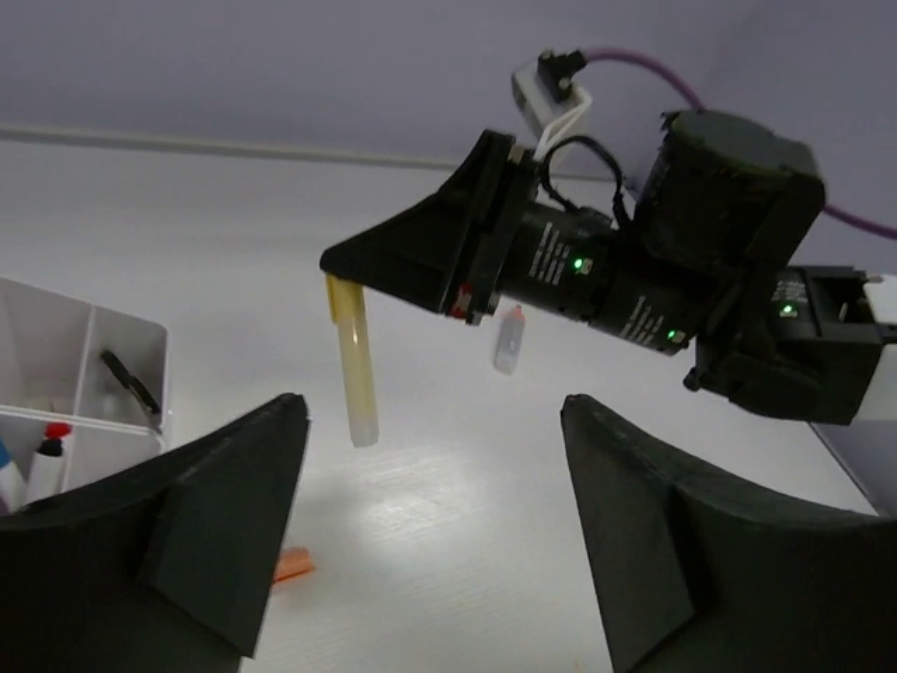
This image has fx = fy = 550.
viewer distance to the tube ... 338 millimetres.
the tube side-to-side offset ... 52 millimetres to the left.
